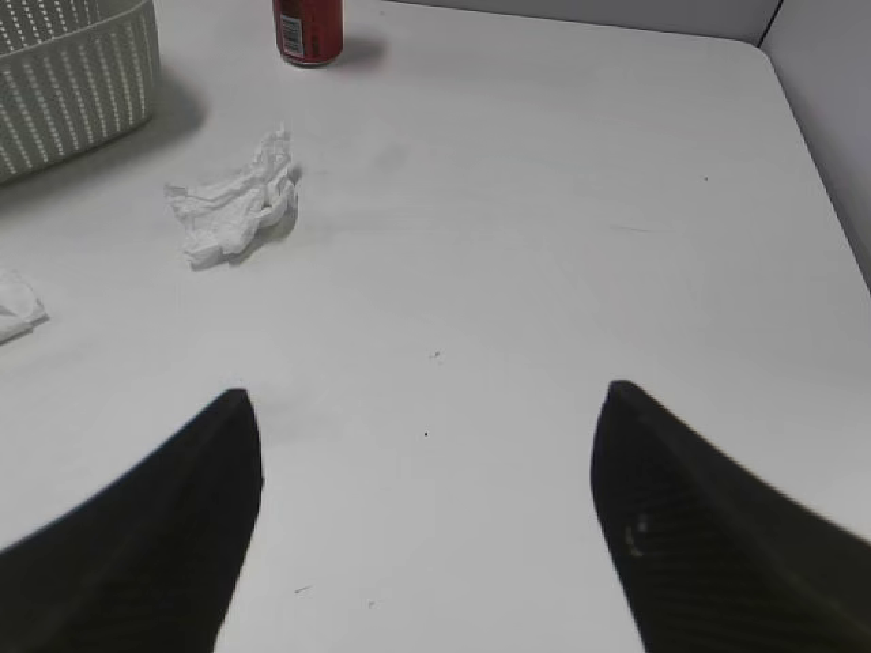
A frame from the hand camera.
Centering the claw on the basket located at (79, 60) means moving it 0.217 metres left and 0.036 metres up.
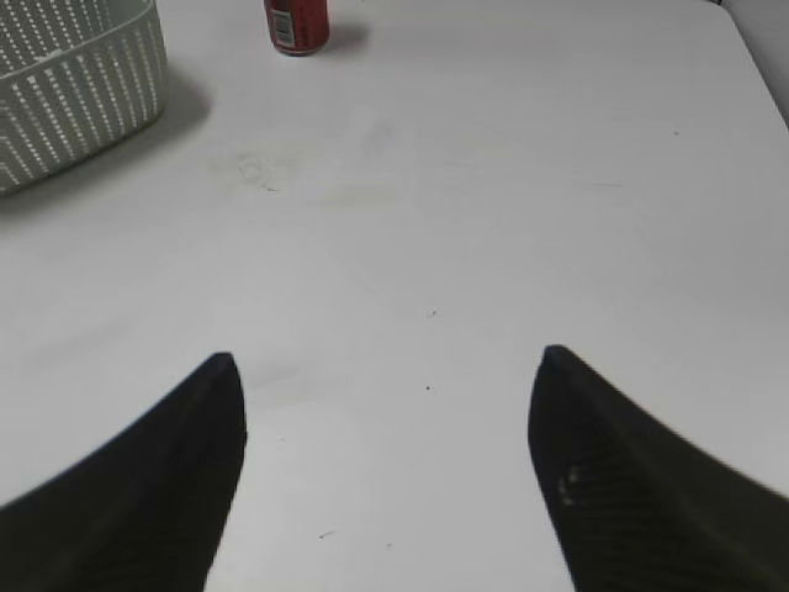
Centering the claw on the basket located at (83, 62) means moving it 0.206 metres left and 0.032 metres up.
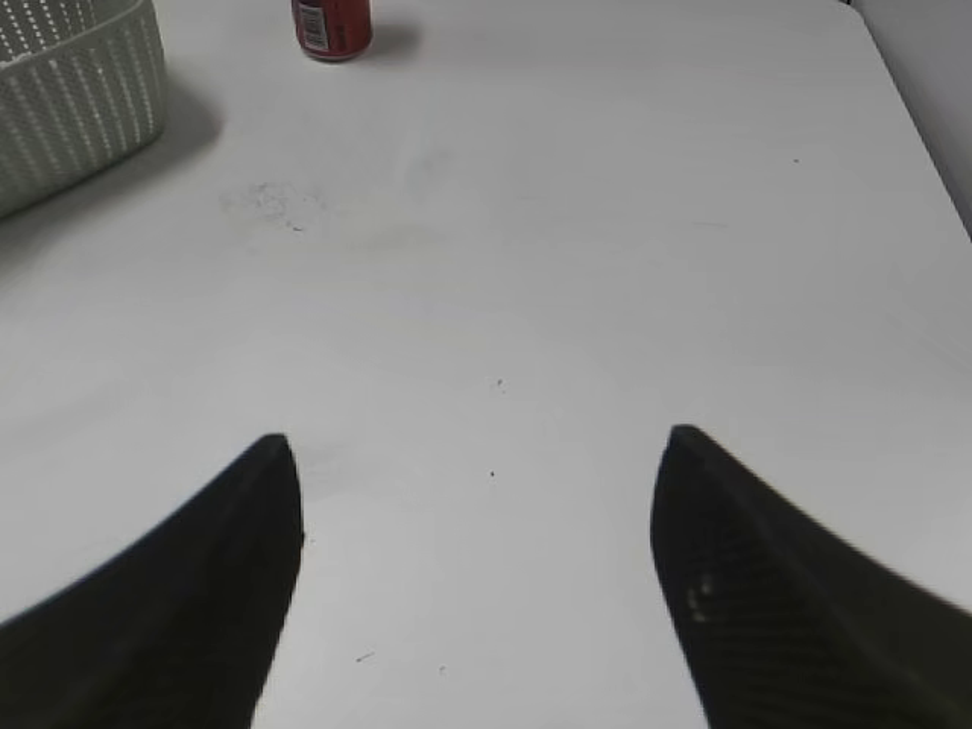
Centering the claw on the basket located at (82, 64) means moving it 0.217 metres left and 0.038 metres up.
